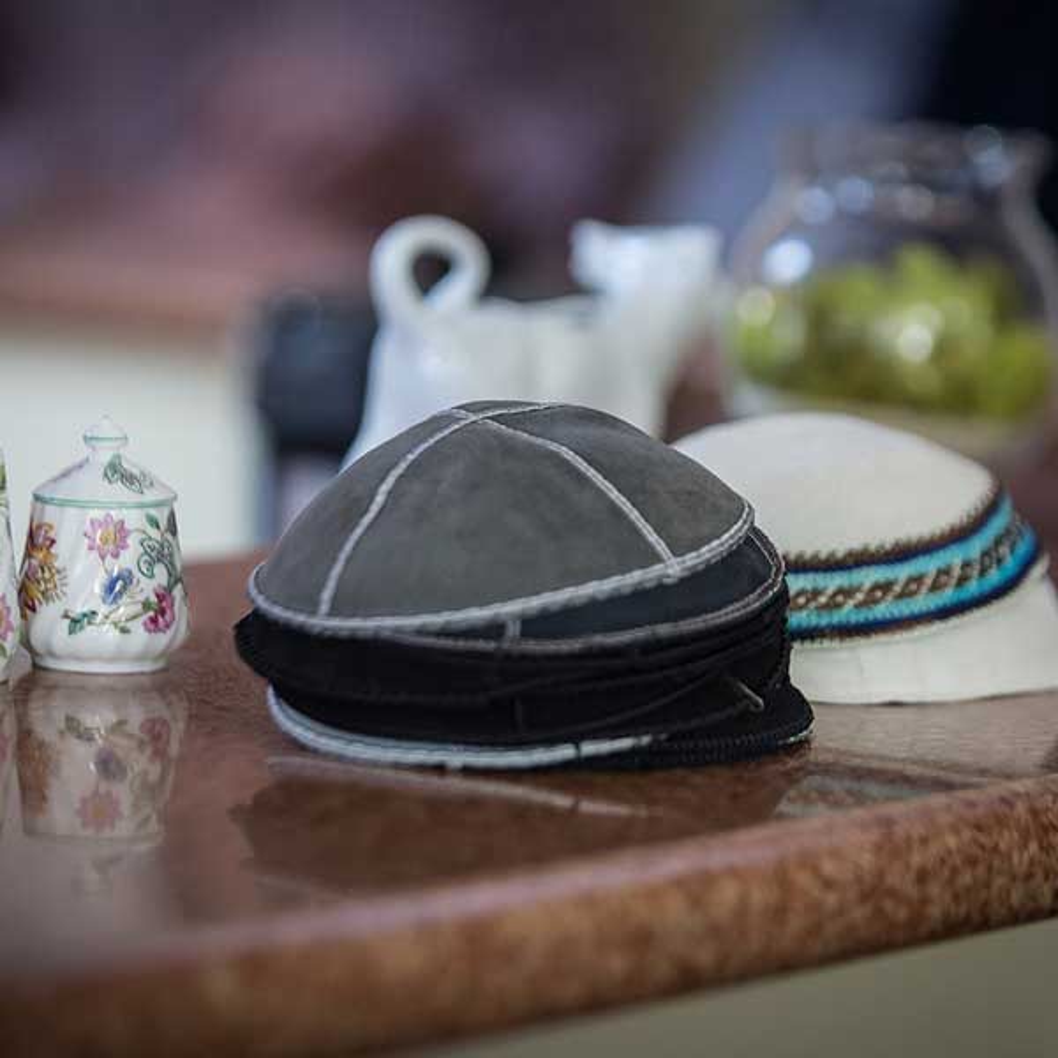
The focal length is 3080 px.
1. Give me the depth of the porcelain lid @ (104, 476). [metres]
about 1.084 m
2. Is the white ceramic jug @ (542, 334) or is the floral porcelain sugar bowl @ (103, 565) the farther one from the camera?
the white ceramic jug
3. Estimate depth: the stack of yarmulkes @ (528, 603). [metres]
about 0.935 m
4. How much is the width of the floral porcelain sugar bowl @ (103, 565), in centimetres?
about 5.5 cm
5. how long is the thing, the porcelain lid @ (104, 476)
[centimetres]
about 4.9 cm
